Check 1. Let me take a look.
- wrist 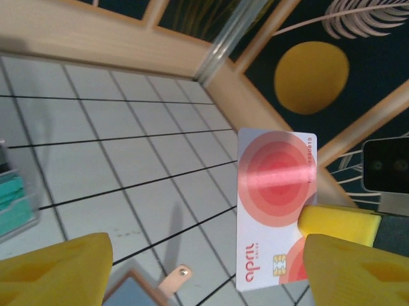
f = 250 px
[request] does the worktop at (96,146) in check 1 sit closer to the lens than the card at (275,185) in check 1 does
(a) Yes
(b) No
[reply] b
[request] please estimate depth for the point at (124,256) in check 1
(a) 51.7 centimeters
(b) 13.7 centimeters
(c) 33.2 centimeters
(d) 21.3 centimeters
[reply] c
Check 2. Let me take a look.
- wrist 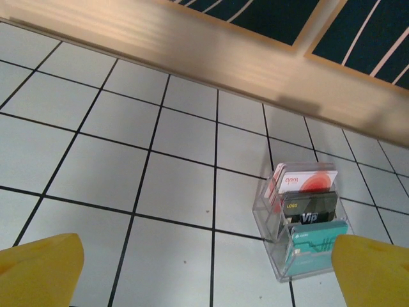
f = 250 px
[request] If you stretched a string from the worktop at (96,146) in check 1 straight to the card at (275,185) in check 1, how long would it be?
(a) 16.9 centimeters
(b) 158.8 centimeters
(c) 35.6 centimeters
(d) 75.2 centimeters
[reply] c
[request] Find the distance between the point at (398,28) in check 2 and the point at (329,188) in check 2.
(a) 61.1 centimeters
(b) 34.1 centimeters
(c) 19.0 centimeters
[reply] b
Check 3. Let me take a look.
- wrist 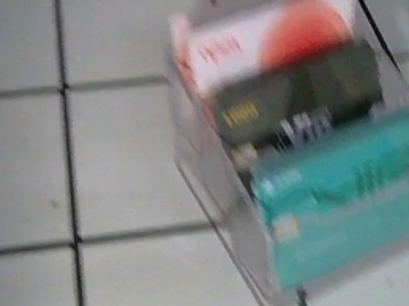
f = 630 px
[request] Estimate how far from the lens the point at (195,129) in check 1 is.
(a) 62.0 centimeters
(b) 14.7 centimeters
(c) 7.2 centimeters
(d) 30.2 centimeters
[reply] a
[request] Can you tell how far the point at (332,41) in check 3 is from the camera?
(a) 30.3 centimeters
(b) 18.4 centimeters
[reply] a
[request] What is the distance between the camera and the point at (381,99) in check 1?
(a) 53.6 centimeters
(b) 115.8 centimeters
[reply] a
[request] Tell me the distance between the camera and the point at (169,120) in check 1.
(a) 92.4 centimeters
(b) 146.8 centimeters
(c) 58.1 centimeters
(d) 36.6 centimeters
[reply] c
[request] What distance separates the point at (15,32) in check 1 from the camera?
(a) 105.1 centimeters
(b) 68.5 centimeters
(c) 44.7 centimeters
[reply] c
